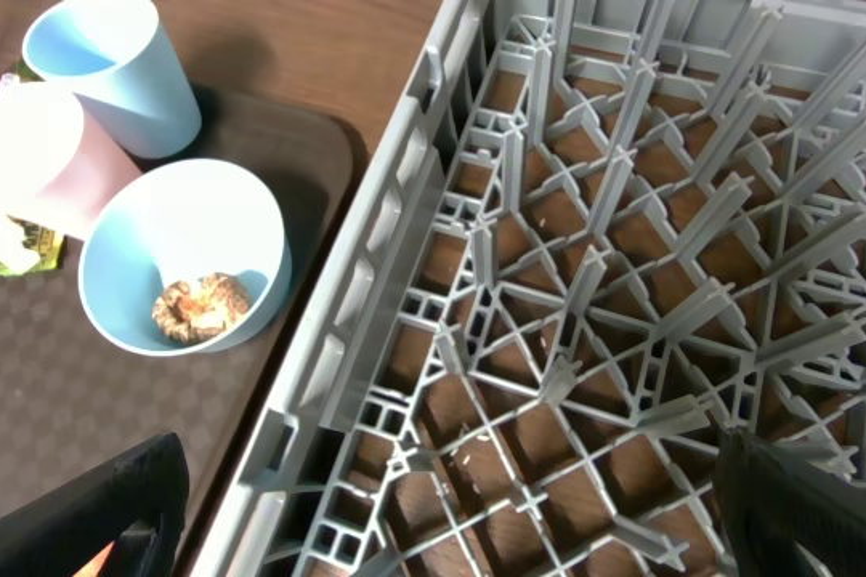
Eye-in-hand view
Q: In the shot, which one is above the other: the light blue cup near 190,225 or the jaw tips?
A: The light blue cup near 190,225.
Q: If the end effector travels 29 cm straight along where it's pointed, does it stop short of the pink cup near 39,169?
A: No.
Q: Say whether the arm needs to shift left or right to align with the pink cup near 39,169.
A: Left.
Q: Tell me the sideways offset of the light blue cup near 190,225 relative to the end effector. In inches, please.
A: Left: 6.7 in.
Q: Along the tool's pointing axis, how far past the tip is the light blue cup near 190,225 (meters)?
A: 0.244 m.
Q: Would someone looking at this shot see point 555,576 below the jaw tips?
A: Yes.
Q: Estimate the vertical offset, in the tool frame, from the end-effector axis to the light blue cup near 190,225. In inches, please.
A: Down: 1.2 in.
